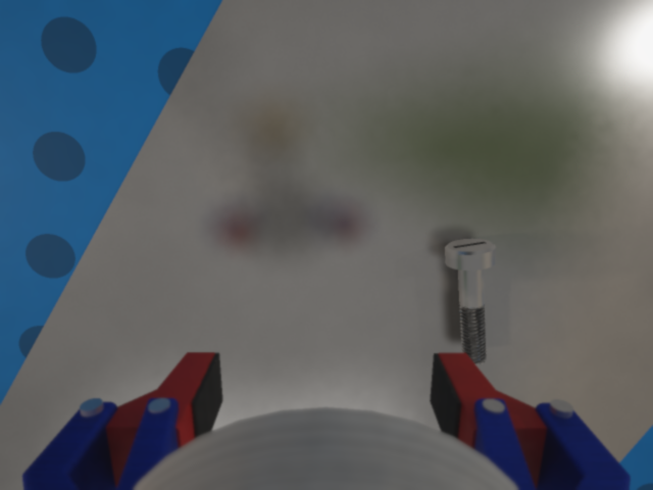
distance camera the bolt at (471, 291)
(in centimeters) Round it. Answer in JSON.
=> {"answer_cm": 20}
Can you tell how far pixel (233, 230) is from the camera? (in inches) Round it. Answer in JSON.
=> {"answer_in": 8}
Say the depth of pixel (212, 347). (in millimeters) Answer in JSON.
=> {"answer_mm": 213}
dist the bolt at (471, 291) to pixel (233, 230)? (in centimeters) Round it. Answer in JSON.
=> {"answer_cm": 12}
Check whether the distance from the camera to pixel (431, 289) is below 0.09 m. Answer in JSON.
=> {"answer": false}
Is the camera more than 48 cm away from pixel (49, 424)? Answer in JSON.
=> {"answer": false}
